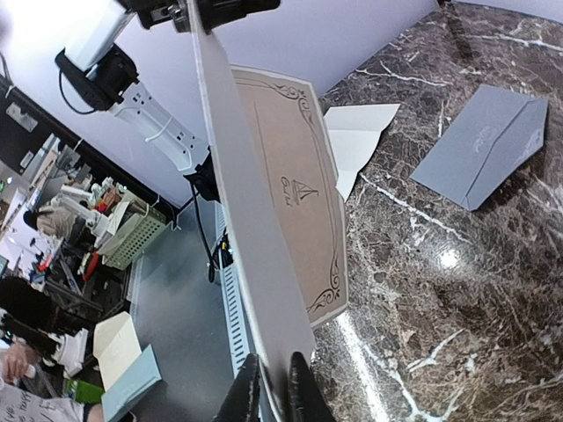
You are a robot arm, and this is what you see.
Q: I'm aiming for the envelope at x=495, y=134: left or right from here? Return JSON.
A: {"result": "right"}
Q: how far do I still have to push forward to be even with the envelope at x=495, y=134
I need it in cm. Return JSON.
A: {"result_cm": 28.0}
